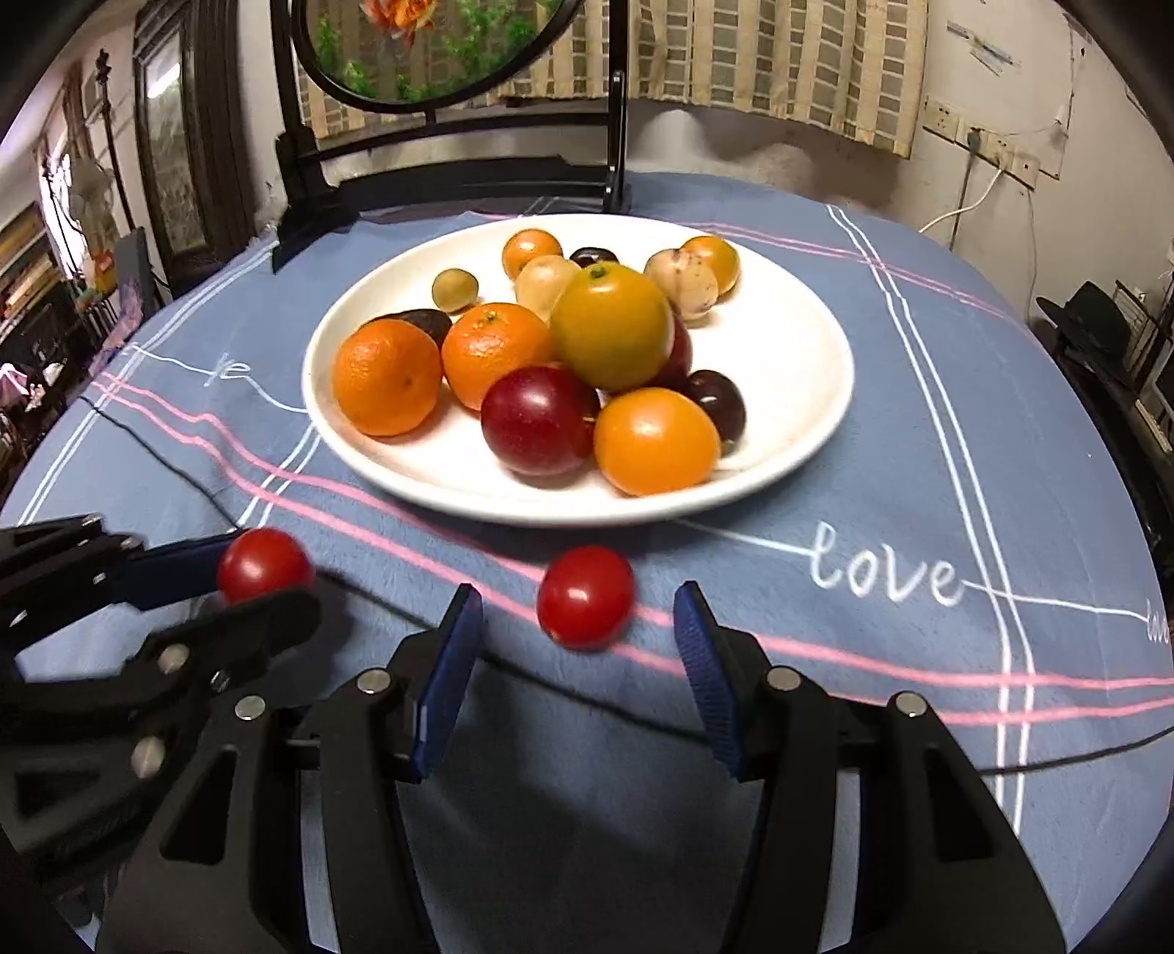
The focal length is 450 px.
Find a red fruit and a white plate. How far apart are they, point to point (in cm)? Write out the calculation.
Red fruit: pixel (540, 415), depth ≈ 13.6 cm
White plate: pixel (772, 336), depth ≈ 20.9 cm
Gap in the image plane ≈ 12.3 cm
Depth gap = 20.9 − 13.6 = 7.3 cm
Straight-line distance = √(gap in the image plane² + depth gap²) = √(12.3² + 7.3²) = 14.3 cm
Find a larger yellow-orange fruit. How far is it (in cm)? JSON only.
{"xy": [385, 376], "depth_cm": 14.6}
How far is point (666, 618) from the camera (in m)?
0.132
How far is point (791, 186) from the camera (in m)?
0.749
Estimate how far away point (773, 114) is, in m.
0.600
